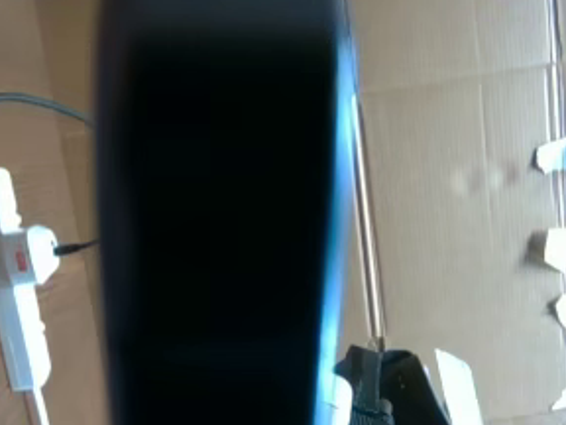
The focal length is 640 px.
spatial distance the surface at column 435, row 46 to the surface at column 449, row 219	0.262 m.
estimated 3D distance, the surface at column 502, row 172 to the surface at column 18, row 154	0.712 m.
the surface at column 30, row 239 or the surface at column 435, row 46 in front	The surface at column 30, row 239.
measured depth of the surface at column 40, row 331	0.597 m.
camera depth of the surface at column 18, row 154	0.713 m.
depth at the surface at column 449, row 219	1.030 m.
